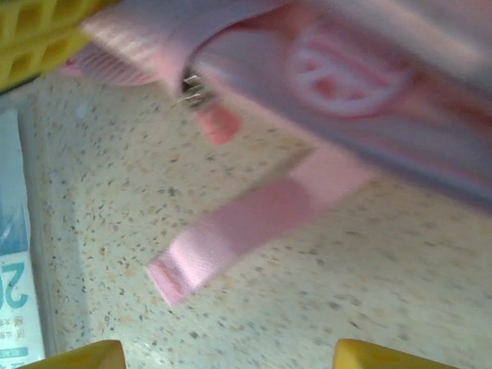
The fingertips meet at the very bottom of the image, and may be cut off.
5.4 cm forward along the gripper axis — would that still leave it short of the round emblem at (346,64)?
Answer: no
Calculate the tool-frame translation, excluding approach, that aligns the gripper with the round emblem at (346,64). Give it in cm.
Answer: Go 3.2 cm to the right and 6.8 cm up.
